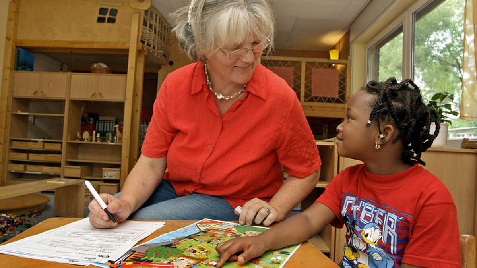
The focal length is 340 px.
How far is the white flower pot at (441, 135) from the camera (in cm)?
193.2
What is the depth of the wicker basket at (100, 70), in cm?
439.8
